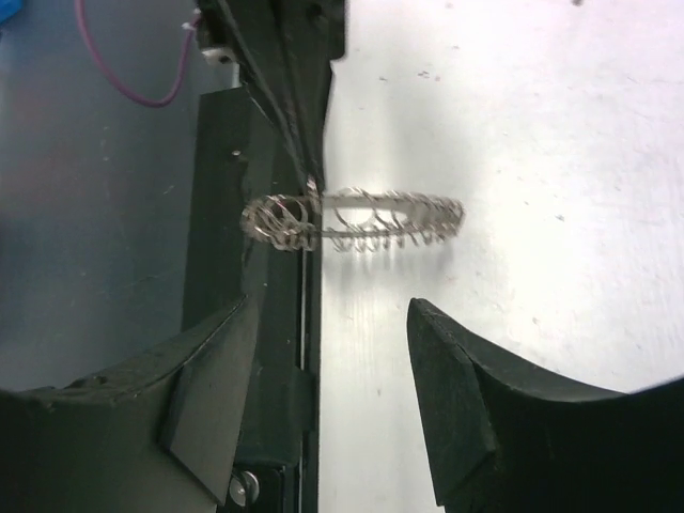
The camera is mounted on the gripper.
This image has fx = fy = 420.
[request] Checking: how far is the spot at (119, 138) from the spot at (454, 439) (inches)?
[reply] 22.6
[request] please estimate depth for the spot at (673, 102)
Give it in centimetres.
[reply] 36.1
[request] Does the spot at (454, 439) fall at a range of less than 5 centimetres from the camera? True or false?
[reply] False.
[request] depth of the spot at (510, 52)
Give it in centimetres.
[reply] 41.3
